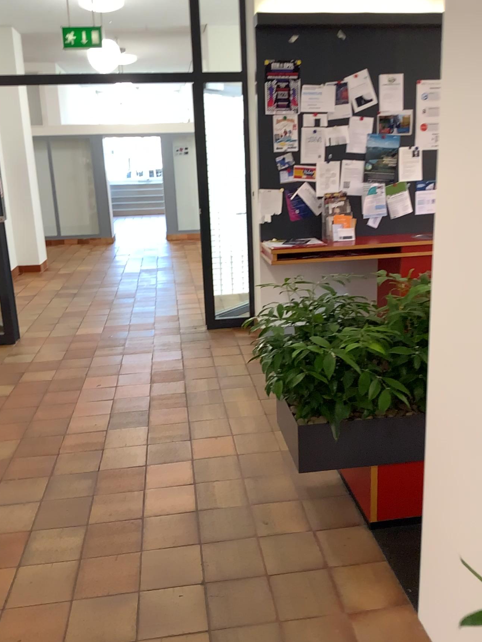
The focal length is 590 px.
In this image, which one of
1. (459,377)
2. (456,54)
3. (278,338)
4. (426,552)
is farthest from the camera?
(278,338)

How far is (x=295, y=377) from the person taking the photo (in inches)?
94.5

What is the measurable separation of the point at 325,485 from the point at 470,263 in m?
1.76

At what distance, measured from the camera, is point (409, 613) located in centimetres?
215

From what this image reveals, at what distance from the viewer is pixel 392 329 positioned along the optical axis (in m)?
2.47

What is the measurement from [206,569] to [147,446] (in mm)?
1154

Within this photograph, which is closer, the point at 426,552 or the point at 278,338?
the point at 426,552

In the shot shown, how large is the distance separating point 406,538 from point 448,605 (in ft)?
2.09

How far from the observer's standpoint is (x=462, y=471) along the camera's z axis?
5.57 feet

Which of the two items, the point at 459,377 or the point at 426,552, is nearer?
the point at 459,377

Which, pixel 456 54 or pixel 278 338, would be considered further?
pixel 278 338

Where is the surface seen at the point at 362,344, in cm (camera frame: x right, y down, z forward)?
(48, 9, 235)

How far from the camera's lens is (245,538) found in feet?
8.54

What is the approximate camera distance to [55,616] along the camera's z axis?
2.21 m

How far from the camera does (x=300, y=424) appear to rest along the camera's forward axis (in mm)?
2493

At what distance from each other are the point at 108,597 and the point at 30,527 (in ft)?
2.12

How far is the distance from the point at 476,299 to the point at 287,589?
1393 mm

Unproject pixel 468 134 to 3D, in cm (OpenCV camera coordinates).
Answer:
(58, -48, 150)

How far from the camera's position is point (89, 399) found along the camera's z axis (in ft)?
13.6

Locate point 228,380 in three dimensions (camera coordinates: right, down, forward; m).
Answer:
(-0.09, 0.44, 4.48)

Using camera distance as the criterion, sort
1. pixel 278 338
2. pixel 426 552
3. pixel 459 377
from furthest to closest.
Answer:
pixel 278 338, pixel 426 552, pixel 459 377

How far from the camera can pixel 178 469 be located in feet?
10.5

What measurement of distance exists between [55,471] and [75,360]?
5.97 ft
